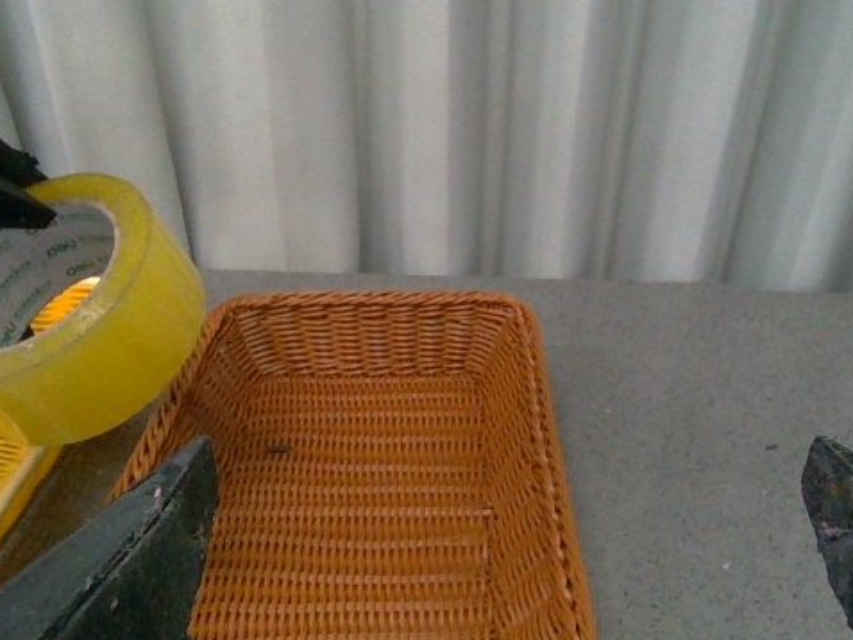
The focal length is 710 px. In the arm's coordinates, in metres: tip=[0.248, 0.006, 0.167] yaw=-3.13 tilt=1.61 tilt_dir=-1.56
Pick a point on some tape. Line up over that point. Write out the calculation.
Tape: pixel (81, 329)
Spot straight below the gripper: below the picture
Error right in the picture ≈ -0.140 m
Error up in the picture ≈ 0.145 m
Picture right, in the arm's axes = (cos(yaw), sin(yaw)) = (cos(-3.13), sin(-3.13)) = (-1.000, -0.012)
Picture up, in the arm's axes = (-sin(yaw), cos(yaw)) = (0.012, -1.000)
Move = error right · picture right + error up · picture up = -0.140 · (-1.000, -0.012) + 0.145 · (0.012, -1.000) = (0.142, -0.143) m
Goal = tip + move = (0.248, 0.006) + (0.142, -0.143) = (0.390, -0.137) m
Distance to move = √(0.142² + (-0.143)²) = 0.202 m
Lined up already (within 0.02 m)? 0.202 ≥ 0.02, so no
